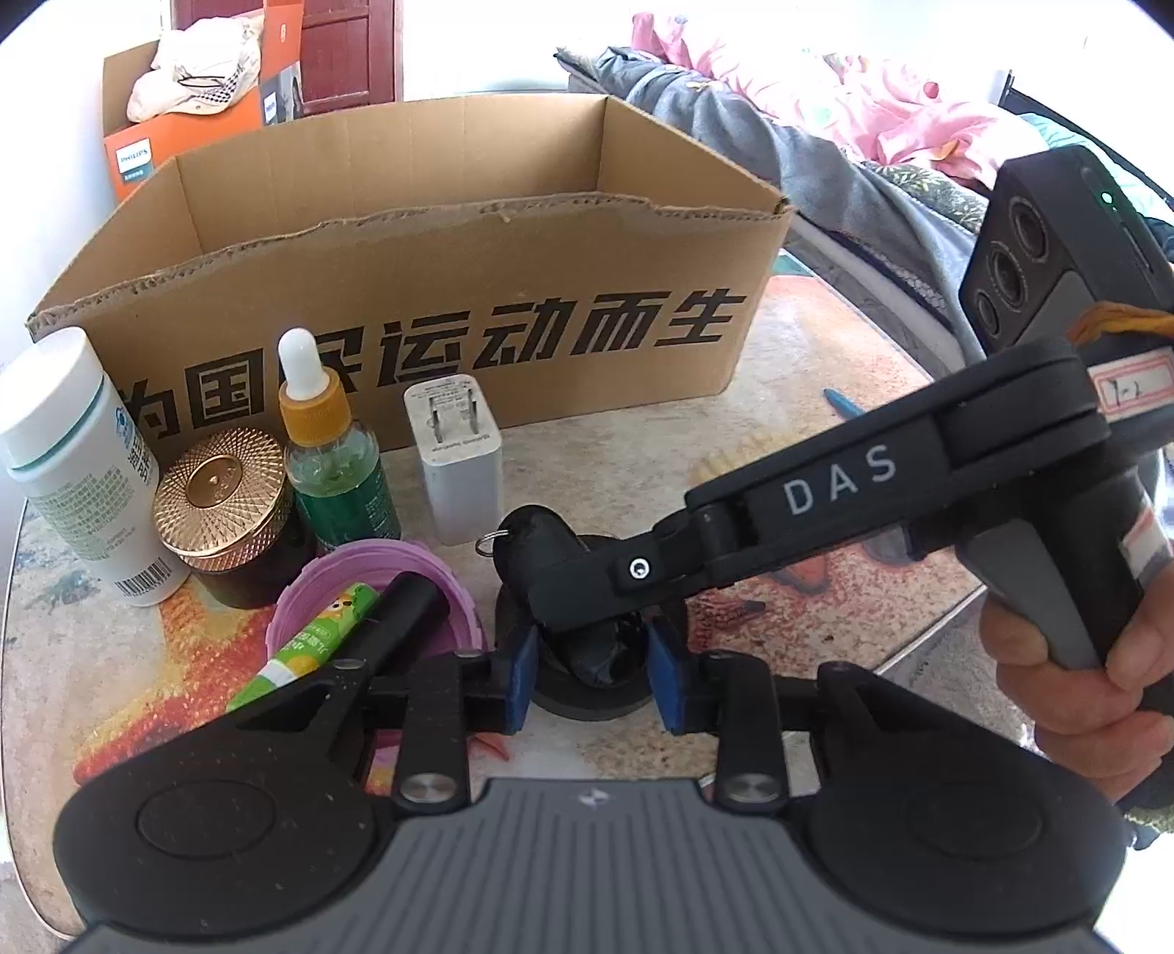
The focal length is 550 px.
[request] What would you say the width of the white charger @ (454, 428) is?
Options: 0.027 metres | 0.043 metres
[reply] 0.027 metres
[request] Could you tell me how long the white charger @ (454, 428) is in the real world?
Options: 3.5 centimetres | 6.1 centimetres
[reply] 6.1 centimetres
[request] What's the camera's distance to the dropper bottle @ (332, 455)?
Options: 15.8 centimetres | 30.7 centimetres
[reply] 15.8 centimetres
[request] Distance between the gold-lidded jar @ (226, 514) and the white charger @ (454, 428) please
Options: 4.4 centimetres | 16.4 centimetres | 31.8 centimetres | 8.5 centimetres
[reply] 8.5 centimetres
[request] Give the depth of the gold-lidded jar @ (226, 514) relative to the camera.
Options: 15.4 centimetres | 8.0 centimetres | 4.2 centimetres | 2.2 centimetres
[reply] 15.4 centimetres
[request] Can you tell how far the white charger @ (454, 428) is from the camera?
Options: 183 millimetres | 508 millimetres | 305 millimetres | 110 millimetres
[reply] 183 millimetres
